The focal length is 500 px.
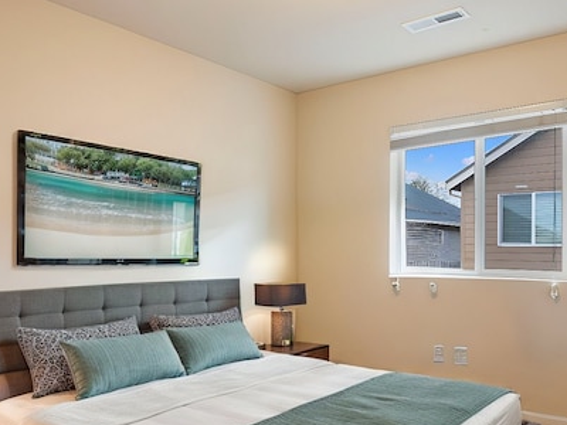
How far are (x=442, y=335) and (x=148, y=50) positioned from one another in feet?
10.6

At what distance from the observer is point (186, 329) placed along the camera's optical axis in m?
3.32

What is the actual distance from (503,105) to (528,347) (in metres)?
1.86

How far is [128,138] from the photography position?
3.63 m

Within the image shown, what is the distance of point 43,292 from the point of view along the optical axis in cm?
305

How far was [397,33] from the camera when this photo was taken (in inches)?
145

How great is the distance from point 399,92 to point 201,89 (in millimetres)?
1709

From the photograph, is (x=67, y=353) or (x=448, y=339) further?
(x=448, y=339)

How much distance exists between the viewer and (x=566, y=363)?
350cm

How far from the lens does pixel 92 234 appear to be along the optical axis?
132 inches

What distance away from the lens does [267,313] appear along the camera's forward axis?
4.62m

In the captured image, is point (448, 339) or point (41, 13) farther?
point (448, 339)

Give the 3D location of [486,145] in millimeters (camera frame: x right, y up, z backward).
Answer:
(1689, 554, -4154)

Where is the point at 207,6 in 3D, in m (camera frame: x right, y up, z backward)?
(-0.49, 1.32, -3.31)

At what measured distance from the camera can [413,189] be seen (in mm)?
4557

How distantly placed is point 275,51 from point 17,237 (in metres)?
2.33

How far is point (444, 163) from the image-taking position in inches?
173

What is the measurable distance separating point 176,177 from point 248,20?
1.26 m

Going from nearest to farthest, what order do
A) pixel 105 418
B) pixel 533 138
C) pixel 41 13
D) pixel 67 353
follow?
pixel 105 418 < pixel 67 353 < pixel 41 13 < pixel 533 138

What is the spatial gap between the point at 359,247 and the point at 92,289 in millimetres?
2364

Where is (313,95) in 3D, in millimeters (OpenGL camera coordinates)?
(306, 1160, -5058)

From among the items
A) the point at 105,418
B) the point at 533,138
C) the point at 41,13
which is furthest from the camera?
the point at 533,138
